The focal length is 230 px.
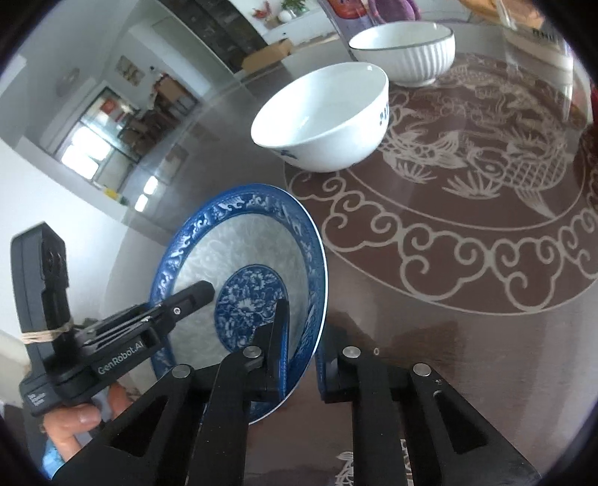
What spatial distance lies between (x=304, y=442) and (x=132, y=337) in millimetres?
117

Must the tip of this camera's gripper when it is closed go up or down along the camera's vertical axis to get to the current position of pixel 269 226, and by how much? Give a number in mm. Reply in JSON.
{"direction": "up", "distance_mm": 50}

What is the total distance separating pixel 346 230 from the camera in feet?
0.505

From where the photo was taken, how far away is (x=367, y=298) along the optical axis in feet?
0.419

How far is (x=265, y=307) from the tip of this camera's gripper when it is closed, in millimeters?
31

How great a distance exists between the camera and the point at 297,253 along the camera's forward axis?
0.136m

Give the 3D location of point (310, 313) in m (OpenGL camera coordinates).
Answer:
(0.006, -0.028, -0.095)

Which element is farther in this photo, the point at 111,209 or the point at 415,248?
the point at 111,209

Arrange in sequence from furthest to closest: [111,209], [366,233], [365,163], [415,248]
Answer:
[111,209], [365,163], [366,233], [415,248]

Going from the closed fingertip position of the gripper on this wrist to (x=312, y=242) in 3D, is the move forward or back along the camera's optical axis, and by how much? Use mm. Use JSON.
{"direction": "back", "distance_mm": 23}

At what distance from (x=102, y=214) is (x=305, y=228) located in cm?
193.5

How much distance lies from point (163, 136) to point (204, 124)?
13.994 ft

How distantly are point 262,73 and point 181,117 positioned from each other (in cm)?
395.2

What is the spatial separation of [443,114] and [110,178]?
4.968 metres

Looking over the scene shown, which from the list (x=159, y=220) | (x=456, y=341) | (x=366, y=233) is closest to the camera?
(x=456, y=341)

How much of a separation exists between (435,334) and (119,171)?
5132 mm

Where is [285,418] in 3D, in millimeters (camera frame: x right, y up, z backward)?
(-7, -109, -118)

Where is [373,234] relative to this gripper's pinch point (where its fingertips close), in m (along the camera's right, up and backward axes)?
(0.048, 0.045, -0.013)

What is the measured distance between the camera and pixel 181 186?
0.347 metres

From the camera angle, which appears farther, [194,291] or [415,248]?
[194,291]

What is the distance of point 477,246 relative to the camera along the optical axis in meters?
0.103

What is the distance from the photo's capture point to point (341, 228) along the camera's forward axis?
0.156m

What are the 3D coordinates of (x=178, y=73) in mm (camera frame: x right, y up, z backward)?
(-2008, 2962, -2709)

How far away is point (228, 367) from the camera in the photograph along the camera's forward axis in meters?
0.070

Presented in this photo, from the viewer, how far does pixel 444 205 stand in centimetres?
12.3

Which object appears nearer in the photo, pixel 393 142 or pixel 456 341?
pixel 456 341

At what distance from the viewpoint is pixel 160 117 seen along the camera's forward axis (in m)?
3.126
